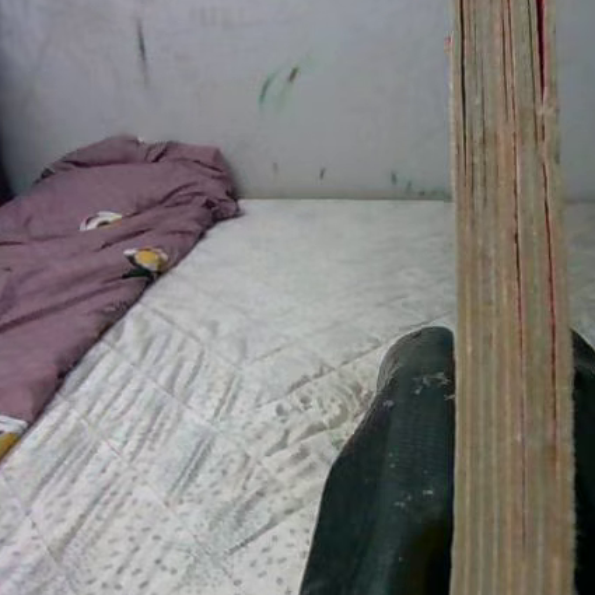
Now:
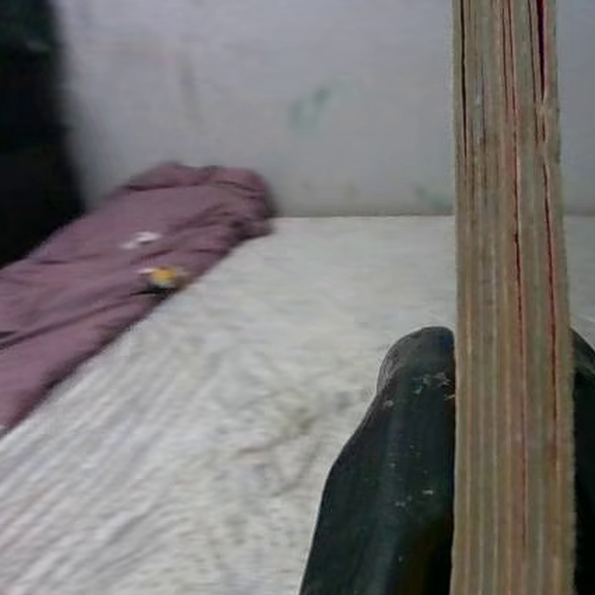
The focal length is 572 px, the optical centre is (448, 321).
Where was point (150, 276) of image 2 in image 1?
[135, 258]
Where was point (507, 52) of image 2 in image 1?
moved
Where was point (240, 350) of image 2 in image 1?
[263, 332]
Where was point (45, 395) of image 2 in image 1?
[59, 384]
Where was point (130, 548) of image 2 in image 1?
[236, 527]
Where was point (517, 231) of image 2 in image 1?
moved
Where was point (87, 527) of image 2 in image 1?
[177, 511]
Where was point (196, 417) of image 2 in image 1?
[246, 399]
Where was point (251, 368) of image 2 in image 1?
[283, 349]
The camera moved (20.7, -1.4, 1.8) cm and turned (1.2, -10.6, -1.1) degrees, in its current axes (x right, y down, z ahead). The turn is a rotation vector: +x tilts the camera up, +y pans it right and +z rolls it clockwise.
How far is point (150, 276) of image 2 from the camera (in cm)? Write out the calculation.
In image 1: (135, 258)
Lens distortion: small
Without the rotation = (135, 258) rotated by (-1.2, 10.6, 1.1) degrees = (263, 270)
Disparity in x = 263 - 150 = 113 px
Pixels from centre = 263 - 448 = -185 px
Depth = (focal length * move right - pixels from centre * move ahead) / disparity = (572 * 20.7 - (-185) * 1.8) / 113 = (11840.4 - (-333)) / 113 = 12173.4 / 113 = 107.7 cm
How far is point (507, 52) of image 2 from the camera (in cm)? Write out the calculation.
In image 1: it moved, so can't triangulate
Depth by eye: about 6.7 cm
